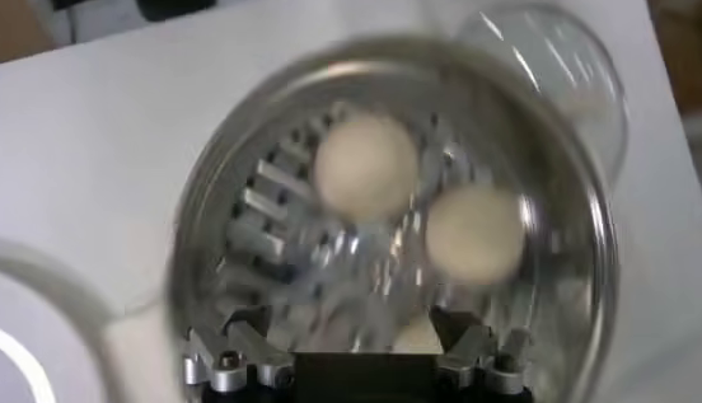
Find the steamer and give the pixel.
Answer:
(195,207)

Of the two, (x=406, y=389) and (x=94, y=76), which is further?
(x=94, y=76)

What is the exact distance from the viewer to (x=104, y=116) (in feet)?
1.326

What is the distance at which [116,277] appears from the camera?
0.399 meters

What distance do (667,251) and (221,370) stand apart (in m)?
0.706

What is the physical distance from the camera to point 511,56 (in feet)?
1.814

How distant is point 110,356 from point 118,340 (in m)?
0.017

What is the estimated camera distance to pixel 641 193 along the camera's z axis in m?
0.615

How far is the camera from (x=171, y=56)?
42.7 centimetres

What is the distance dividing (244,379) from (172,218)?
0.317 meters

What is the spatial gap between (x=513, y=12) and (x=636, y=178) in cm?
29.8

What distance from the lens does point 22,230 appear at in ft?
1.235

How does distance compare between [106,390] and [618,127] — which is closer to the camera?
[106,390]

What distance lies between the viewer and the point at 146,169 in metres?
0.413

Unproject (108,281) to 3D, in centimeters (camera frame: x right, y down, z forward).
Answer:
(-23.9, 7.9, 39.6)

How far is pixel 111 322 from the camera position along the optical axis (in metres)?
0.395

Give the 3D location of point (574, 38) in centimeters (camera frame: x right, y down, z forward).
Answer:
(30.2, -22.1, 58.3)

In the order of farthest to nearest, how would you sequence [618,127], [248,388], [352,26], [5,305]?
1. [618,127]
2. [352,26]
3. [5,305]
4. [248,388]
